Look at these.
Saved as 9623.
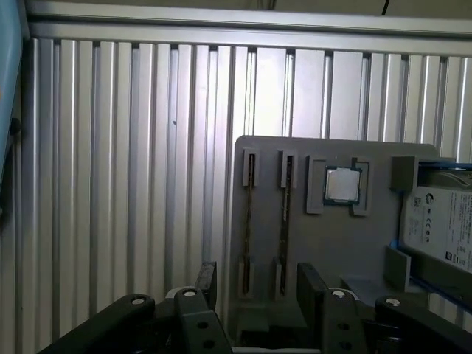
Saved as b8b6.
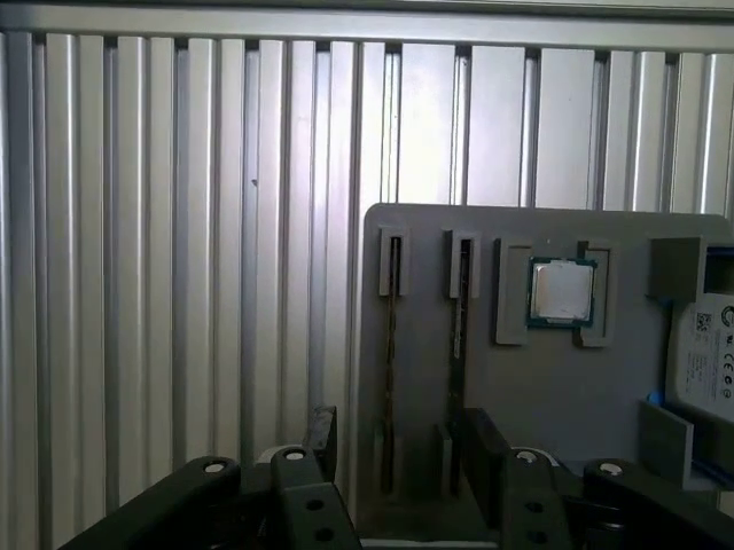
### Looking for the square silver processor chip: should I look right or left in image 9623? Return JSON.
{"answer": "right"}

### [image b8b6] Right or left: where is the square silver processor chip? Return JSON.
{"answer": "right"}

